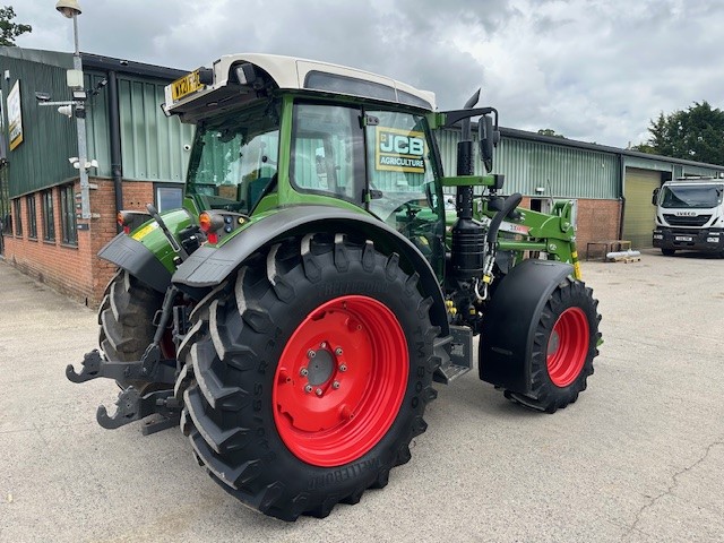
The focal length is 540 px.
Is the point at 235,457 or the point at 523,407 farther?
the point at 523,407

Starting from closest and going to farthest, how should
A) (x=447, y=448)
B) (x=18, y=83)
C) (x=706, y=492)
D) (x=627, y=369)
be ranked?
1. (x=706, y=492)
2. (x=447, y=448)
3. (x=627, y=369)
4. (x=18, y=83)

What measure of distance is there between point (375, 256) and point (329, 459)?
1125 millimetres

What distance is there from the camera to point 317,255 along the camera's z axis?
278 cm

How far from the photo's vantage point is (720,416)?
4.18 metres

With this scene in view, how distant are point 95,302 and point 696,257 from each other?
739 inches

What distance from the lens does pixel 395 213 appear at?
3705 millimetres

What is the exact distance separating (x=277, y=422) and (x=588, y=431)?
7.97ft

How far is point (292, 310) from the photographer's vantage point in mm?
2633

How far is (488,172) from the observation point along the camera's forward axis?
3.98 m

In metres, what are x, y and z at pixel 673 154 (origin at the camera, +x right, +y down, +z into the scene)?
(24.55, -9.22, 42.56)

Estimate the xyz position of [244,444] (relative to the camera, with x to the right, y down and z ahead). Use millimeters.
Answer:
(-543, 801, 2508)

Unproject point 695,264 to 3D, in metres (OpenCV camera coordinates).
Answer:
(10.10, -0.22, 16.38)

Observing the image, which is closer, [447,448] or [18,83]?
[447,448]

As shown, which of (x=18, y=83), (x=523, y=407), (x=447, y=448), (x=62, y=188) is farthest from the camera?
(x=18, y=83)

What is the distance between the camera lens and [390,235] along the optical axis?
3174 mm

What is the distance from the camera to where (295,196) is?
10.1ft

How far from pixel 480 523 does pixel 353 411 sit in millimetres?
917

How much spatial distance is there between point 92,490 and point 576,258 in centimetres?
459

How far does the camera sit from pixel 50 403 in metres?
4.60

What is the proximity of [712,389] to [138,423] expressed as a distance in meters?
4.86

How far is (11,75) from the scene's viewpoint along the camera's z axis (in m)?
13.4

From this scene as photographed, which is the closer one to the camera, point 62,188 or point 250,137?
point 250,137
